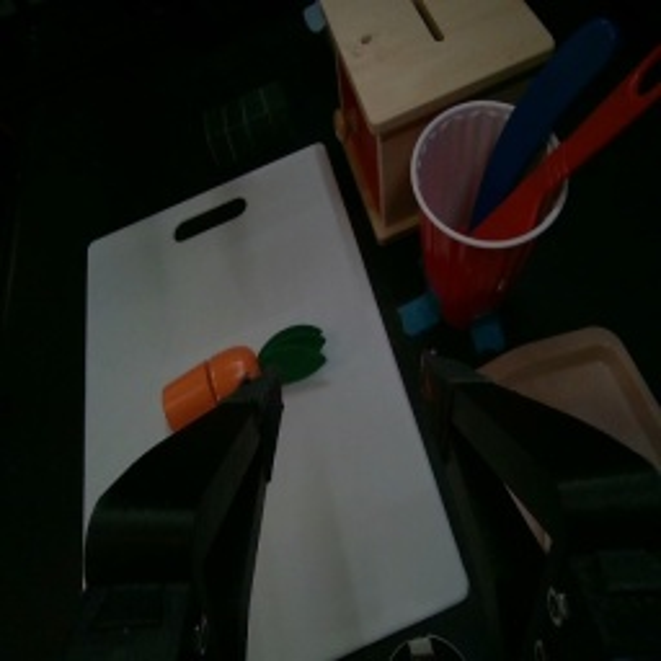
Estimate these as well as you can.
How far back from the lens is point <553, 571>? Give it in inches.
Approximately 3 inches
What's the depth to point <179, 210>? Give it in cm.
Approximately 44 centimetres
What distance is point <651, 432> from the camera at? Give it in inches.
Approximately 11 inches
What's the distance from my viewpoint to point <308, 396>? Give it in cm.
Approximately 33 centimetres
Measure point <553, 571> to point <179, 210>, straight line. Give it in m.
Approximately 0.44 metres
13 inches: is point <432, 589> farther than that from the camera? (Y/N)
N
